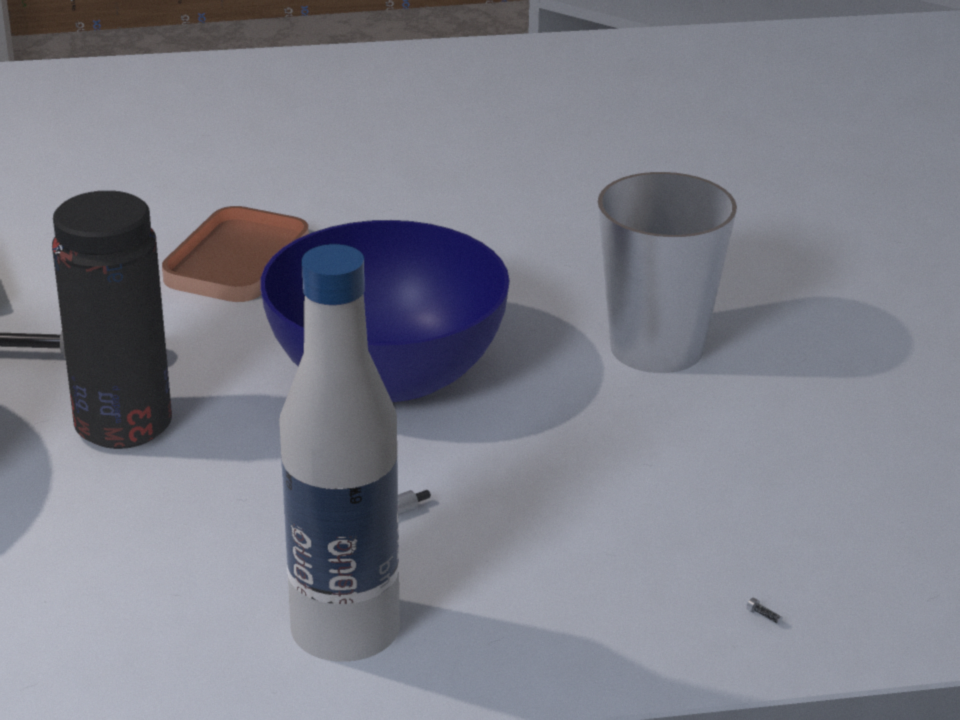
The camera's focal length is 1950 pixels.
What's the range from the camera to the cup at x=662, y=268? about 1.24 m
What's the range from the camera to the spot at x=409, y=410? about 1.25 m
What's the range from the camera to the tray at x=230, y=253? about 1.41 m
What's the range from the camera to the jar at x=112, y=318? about 1.15 m
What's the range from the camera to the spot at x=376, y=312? about 1.32 m
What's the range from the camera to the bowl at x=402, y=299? about 1.32 m
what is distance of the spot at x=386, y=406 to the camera about 0.99 m
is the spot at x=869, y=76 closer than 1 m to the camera nope
